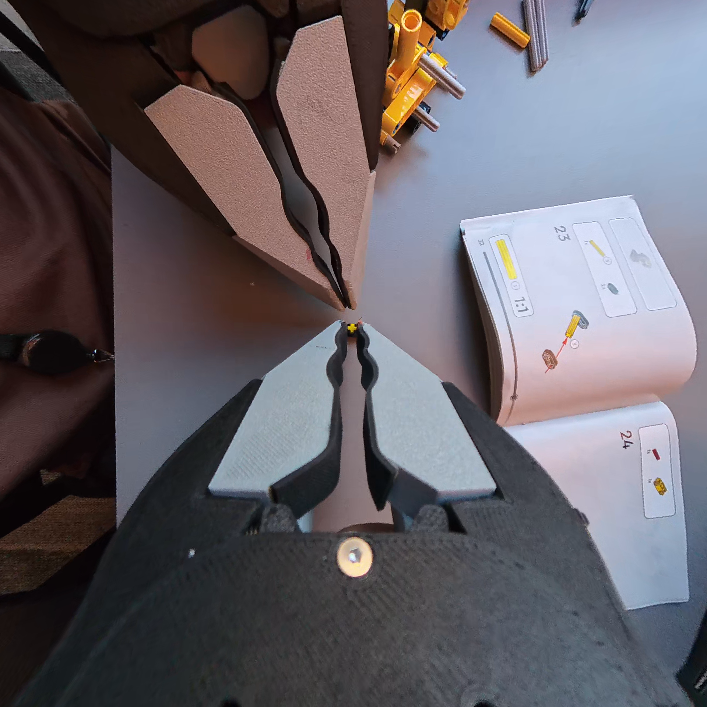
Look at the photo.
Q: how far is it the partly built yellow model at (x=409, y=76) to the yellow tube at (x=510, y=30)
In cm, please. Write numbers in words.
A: nine centimetres
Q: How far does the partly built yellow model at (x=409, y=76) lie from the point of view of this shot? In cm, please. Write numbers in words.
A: thirteen centimetres
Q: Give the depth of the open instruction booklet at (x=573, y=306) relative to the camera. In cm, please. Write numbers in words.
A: fifteen centimetres
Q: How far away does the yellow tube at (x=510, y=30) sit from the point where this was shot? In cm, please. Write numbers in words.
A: sixteen centimetres
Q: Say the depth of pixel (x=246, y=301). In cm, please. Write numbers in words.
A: seventeen centimetres
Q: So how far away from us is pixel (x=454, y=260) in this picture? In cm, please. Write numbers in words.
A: seventeen centimetres
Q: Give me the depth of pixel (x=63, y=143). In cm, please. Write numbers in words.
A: twenty-four centimetres
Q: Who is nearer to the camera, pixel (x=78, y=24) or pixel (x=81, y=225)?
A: pixel (x=78, y=24)
